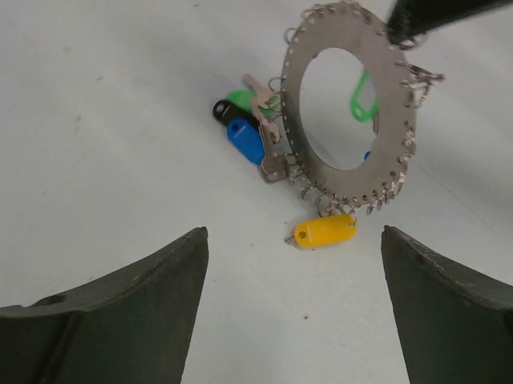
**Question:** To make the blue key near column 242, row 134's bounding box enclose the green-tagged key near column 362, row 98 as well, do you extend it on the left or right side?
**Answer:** Right

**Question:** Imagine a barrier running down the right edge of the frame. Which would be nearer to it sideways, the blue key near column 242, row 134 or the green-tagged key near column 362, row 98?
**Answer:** The green-tagged key

